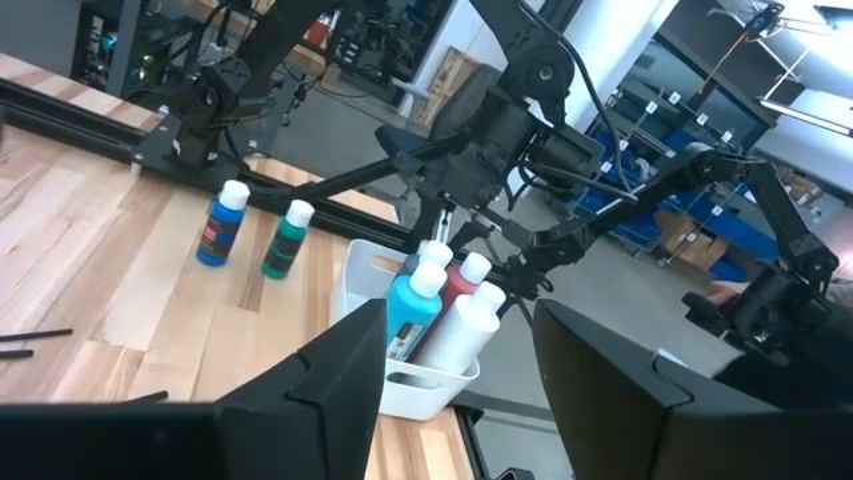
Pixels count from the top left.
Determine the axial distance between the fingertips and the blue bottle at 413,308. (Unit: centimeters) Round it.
24 centimeters
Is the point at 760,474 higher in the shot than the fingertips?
no
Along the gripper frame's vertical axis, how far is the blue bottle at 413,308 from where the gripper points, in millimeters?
125 millimeters down
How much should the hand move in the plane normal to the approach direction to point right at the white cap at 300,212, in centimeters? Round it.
16 centimeters left, 8 centimeters down
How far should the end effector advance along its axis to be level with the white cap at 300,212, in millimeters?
378 millimeters
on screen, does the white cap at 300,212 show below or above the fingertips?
above
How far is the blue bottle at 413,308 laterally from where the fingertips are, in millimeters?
24 millimeters left
